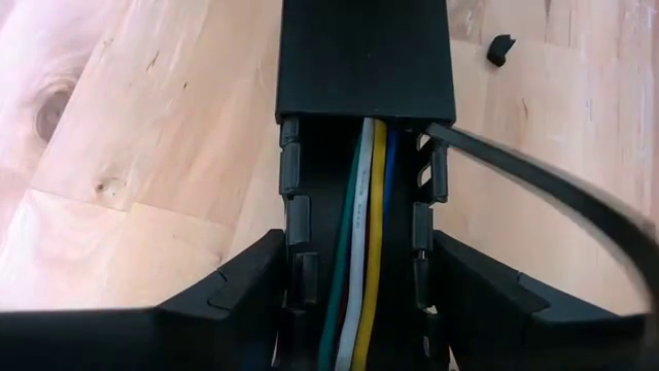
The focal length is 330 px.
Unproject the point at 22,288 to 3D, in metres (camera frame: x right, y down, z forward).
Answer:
(-0.117, 0.037, 0.125)

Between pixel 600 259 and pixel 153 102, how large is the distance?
0.20 metres

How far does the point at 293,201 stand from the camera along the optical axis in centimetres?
9.0

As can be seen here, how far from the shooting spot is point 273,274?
0.258 ft

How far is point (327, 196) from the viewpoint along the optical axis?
9.7cm

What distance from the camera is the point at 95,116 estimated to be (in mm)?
142

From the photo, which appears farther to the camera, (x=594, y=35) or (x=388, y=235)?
(x=594, y=35)

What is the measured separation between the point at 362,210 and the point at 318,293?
2.5 centimetres

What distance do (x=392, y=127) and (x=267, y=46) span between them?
8.8 cm

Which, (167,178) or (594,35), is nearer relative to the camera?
(167,178)

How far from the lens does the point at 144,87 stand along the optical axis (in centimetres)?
14.6

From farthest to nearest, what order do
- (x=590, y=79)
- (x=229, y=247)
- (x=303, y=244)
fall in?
(x=590, y=79) → (x=229, y=247) → (x=303, y=244)

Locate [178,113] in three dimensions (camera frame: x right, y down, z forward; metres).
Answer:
(-0.066, -0.032, 0.143)

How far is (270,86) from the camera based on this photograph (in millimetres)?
147

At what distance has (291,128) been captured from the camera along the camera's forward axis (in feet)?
0.30

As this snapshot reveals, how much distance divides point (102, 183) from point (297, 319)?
0.10 m

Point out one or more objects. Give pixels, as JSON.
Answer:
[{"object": "cables", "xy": [360, 237]}, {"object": "thin black strap", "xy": [546, 191]}]

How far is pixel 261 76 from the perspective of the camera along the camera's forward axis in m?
0.15
